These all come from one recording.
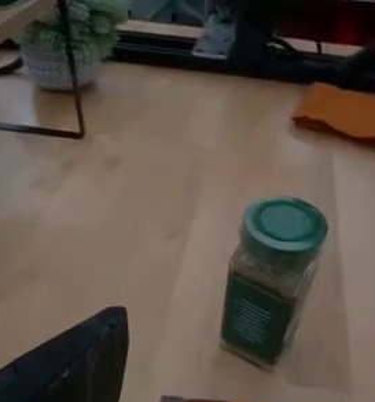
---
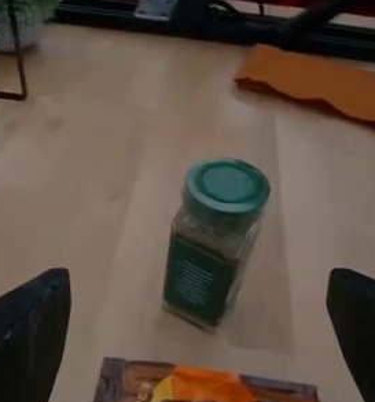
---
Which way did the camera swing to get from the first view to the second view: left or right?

right

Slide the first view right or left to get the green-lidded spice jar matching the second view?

left

